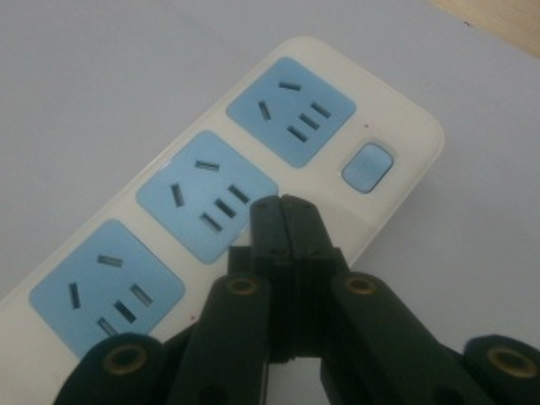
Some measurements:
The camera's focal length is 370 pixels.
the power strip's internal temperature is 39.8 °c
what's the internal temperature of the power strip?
39.8 °c
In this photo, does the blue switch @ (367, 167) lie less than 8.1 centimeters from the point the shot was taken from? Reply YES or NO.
NO
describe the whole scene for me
a white power strip with three blue socket panels and a blue switch lies diagonally on a pale grey surface. a black gripper with its fingers together reaches in from the bottom, covering part of the strip. there's a bit of tan surface in the top right corner.
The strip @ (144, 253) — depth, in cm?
11 centimeters
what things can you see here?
a power strip and a black gripper
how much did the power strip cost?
i can't tell its price from a photo.
